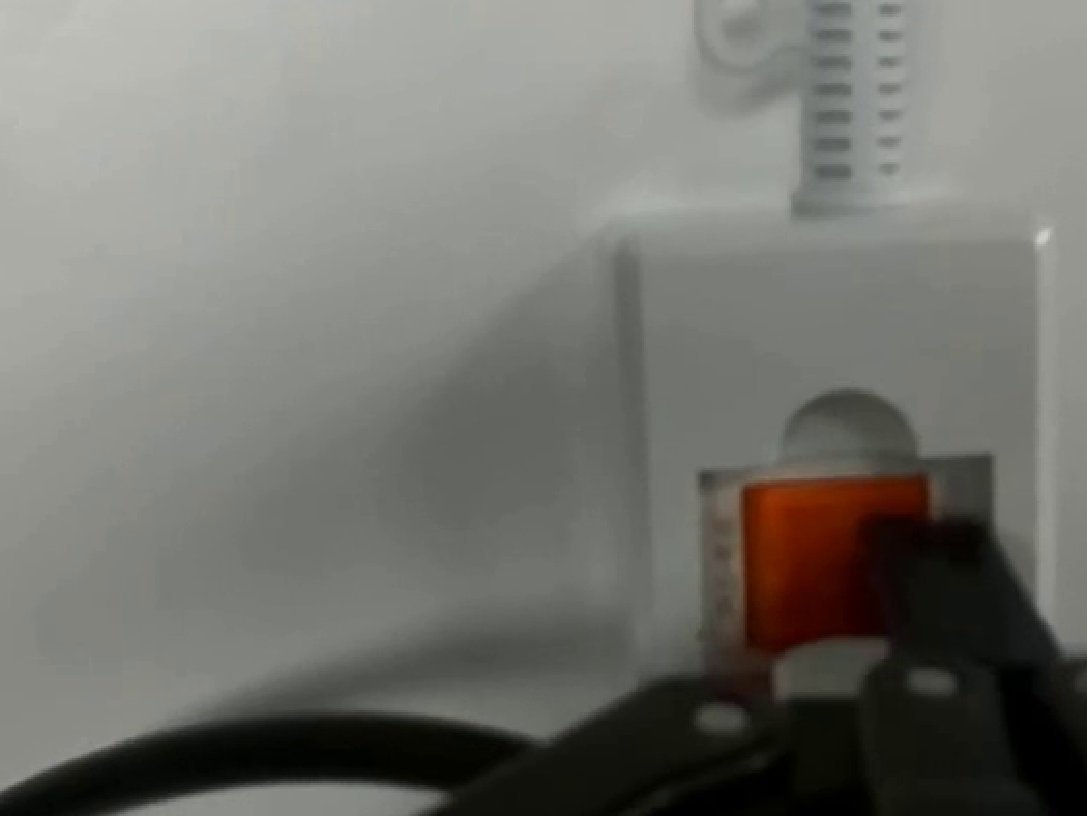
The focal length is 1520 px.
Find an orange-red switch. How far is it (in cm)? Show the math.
Location: (804, 512)
Opposite edges: (834, 480), (840, 635)
Size in pixels = √((840 − 834)² + (635 − 480)²) = 155 px
True size ≈ 1.8 cm
Depth = focal length × true size / size in pixels = 1520 × 1.8 / 155 = 17.7 cm
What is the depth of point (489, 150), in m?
0.20
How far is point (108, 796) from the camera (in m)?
0.21
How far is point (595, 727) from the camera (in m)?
0.12
